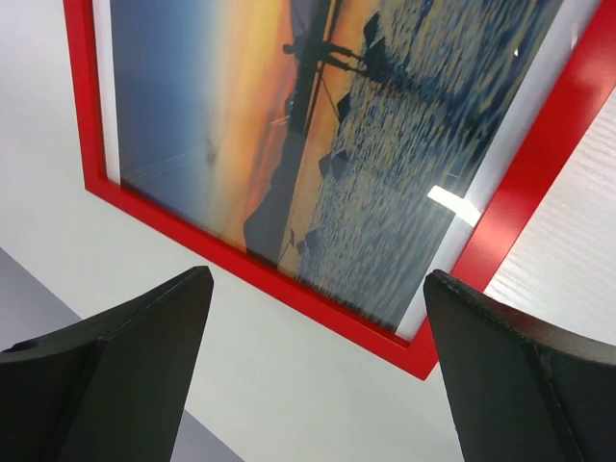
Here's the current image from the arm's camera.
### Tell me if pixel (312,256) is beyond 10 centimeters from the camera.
yes

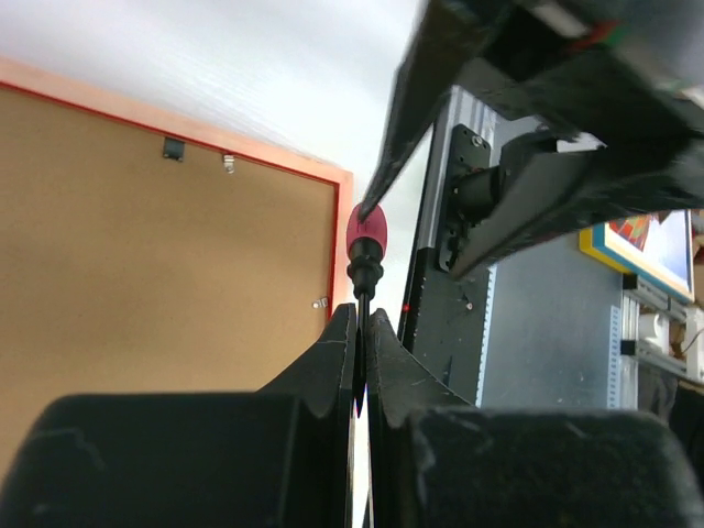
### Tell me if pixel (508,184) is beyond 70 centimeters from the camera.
no

